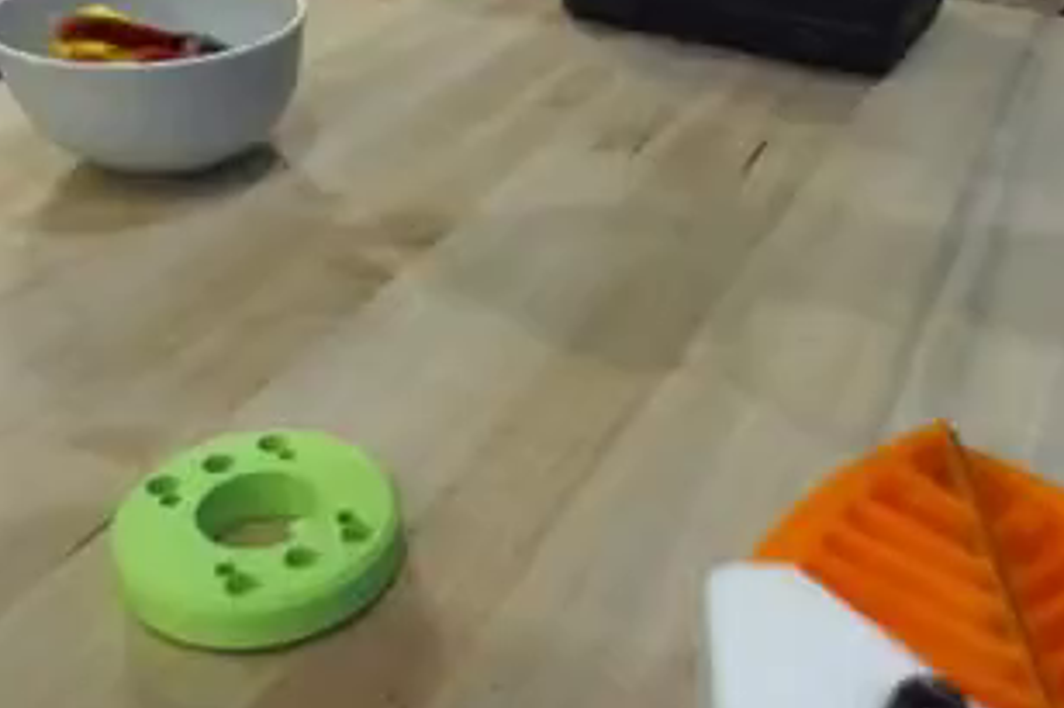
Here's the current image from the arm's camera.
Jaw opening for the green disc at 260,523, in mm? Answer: The green disc at 260,523 measures 87 mm across.
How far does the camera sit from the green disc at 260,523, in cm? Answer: In camera coordinates, the green disc at 260,523 has a depth of 42 cm.
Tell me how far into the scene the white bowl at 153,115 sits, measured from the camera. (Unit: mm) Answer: Seen from the camera, the white bowl at 153,115 lies at a depth of 576 mm.
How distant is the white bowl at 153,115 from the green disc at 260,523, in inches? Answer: The distance of the green disc at 260,523 from the white bowl at 153,115 is about 10 in.
